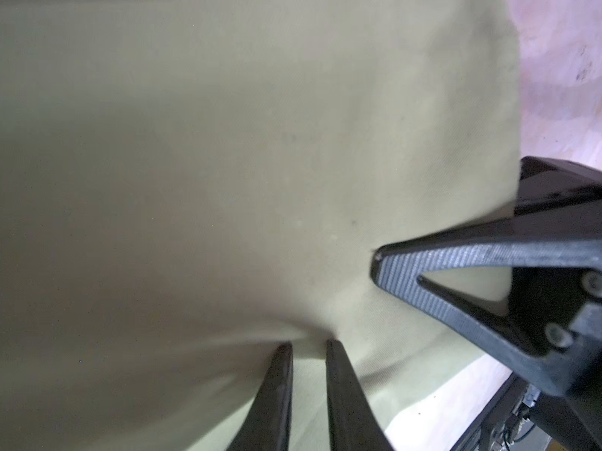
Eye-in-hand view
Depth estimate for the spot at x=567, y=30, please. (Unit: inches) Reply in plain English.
In camera coordinates, the spot at x=567, y=30 has a depth of 5.6 inches.
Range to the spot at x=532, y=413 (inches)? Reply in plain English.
Looking through the camera, the spot at x=532, y=413 is about 11.5 inches away.
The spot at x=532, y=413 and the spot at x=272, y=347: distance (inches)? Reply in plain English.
The direct distance between the spot at x=532, y=413 and the spot at x=272, y=347 works out to 15.0 inches.
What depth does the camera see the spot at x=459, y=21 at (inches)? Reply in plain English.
The spot at x=459, y=21 lies at roughly 2.9 inches from the camera.
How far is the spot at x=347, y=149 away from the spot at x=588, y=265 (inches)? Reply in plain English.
The distance from the spot at x=347, y=149 to the spot at x=588, y=265 is 3.1 inches.
